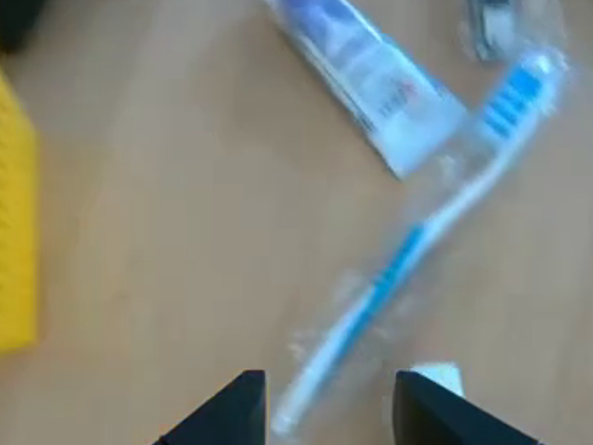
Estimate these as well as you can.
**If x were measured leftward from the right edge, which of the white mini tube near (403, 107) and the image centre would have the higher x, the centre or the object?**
the centre

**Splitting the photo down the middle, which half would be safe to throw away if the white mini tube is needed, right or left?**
left

